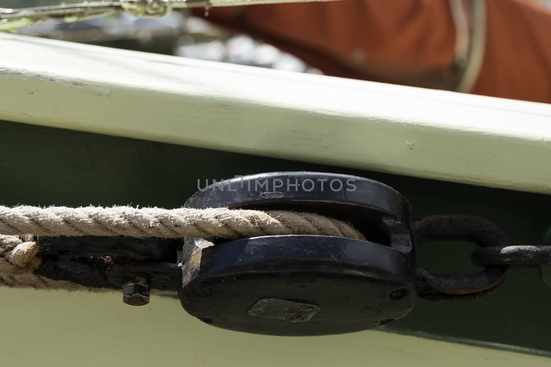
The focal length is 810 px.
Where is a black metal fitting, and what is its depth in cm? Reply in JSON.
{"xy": [293, 260], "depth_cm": 58.2}
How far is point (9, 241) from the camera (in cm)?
65.5
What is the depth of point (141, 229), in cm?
60.8
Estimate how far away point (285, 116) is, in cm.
65.7
